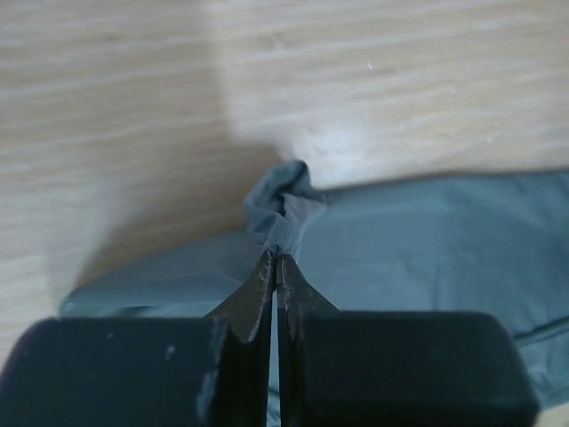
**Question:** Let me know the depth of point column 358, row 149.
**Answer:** Roughly 27.8 centimetres.

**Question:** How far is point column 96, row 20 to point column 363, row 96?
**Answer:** Roughly 18.6 centimetres.

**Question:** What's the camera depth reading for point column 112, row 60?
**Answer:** Roughly 22.0 centimetres.

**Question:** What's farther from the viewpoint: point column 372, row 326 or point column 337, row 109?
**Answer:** Point column 337, row 109.

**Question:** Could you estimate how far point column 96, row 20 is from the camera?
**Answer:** Roughly 21.2 centimetres.

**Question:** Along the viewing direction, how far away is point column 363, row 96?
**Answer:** Roughly 26.6 centimetres.

